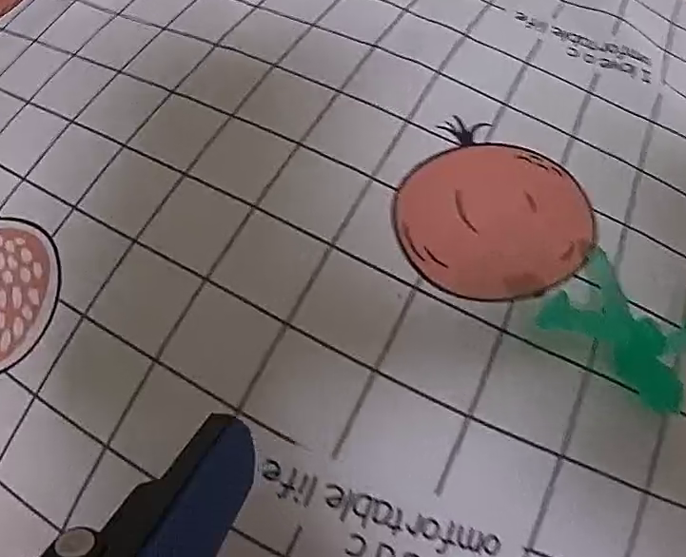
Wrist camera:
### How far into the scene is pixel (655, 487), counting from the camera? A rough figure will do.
15cm

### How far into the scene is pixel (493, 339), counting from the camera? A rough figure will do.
17cm

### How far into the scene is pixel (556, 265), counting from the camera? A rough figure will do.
18cm

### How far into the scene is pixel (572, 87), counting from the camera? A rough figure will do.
22cm

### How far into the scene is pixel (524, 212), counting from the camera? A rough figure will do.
19cm

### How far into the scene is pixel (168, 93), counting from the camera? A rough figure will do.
21cm

